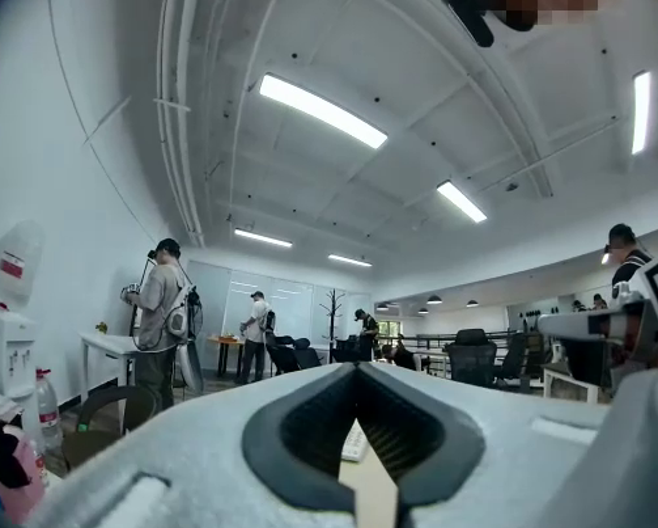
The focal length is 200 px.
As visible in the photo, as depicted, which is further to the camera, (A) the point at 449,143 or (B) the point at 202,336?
(B) the point at 202,336

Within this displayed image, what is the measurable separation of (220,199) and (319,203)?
7.089ft

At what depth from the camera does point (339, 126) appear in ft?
5.224

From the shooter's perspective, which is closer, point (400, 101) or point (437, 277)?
point (400, 101)

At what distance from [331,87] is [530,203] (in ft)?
13.709

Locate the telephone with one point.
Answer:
[353, 444]

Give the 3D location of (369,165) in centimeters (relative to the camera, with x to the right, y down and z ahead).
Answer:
(65.9, -168.7, 312.7)

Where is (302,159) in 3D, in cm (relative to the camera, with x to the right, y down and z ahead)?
(-47.8, -179.1, 319.0)

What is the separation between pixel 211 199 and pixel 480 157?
5.187m

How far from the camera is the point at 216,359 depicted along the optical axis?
407.1cm

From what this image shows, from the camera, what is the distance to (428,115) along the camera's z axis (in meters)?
2.024

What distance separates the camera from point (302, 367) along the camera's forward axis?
204.0 cm

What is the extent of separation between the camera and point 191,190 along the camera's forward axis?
8.281 feet

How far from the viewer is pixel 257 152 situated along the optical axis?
306.0 cm

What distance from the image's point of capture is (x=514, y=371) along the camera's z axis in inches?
82.16

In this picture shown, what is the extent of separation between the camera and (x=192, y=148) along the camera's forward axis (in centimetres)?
273.3

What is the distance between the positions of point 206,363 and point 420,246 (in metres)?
6.208

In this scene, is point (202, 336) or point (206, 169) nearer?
point (206, 169)
